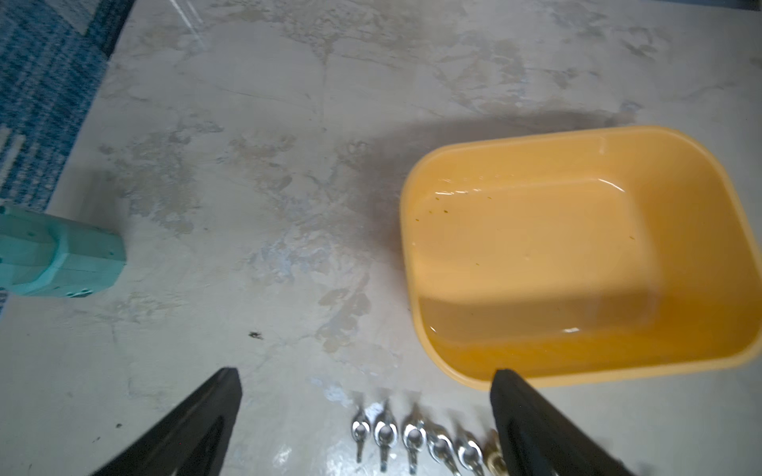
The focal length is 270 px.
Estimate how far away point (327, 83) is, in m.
0.293
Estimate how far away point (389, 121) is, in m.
0.283
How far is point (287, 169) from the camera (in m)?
0.275
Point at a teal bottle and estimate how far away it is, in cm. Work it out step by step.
Pixel: (62, 251)
Opposite edges: (60, 296), (63, 218)
Size in pixels = √((63 - 60)² + (296 - 218)²) = 78 px
Physical size ≈ 6.2 cm
Distance from the camera = focal length · physical size / size in pixels = 270 · 6.2 / 78 = 21.5 cm
